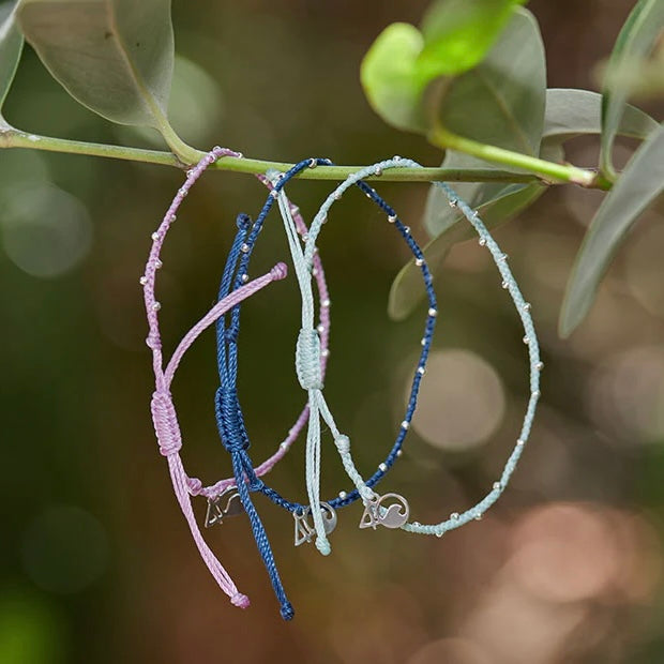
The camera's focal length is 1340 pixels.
> What is the depth value of the pale blue braided bracelet @ (343, 443)? Reply in plain English.
It's roughly 9.4 inches from the lens.
> How far away does the green leaf @ (456, 225) sit from the point where this was shot? Reply in plain English.
Its depth is about 9.7 inches.
> Is the knot on cord @ (228, 420) less than 19 inches out from the lens? True or false?
true
> For this image, determine the depth of the silver charm @ (385, 512). Reply in plain English.
It's roughly 9.4 inches from the lens.
> What's the range from the camera to point (628, 211)? Reply in plain English.
It's roughly 7.8 inches from the lens.
> Order the pink braided bracelet @ (166, 375) and point (40, 18) by distance to the camera: which is closest? Reply in plain English.
Going with point (40, 18).
> Looking at this photo, would you say point (408, 286) is nearer to the camera than point (131, 9)? True or false?
false
